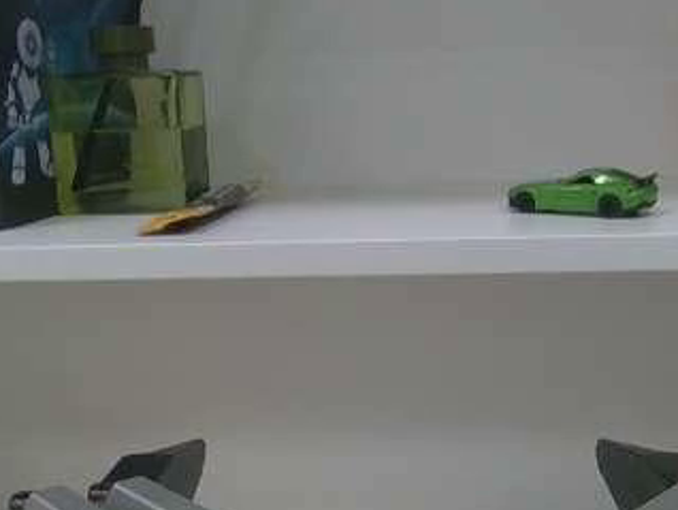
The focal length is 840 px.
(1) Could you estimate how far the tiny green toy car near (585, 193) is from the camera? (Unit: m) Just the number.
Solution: 0.450
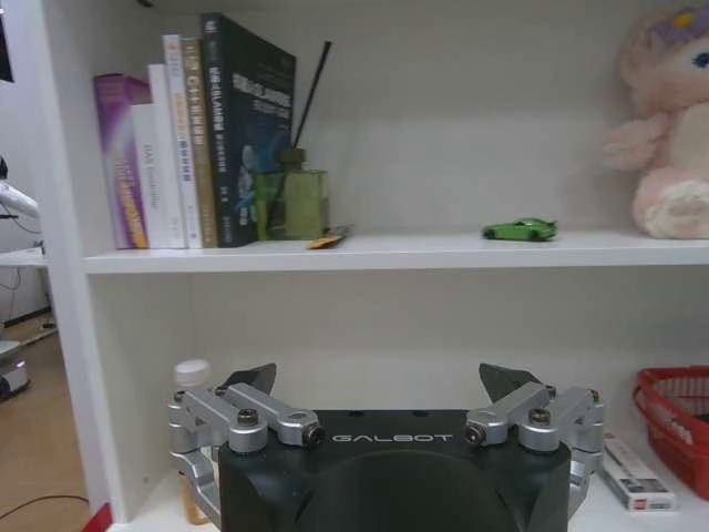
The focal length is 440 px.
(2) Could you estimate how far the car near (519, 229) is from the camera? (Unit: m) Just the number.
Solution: 0.489
